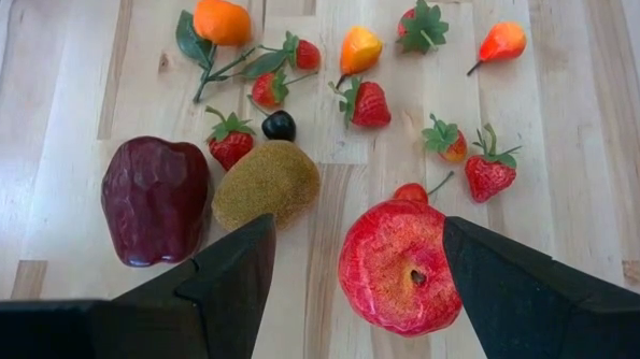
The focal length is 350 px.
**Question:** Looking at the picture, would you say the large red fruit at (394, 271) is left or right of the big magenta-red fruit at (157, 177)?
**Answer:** Right.

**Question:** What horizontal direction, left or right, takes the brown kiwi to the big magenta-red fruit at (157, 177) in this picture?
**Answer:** Left.

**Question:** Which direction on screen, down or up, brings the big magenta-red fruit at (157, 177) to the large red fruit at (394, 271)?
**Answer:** Down.

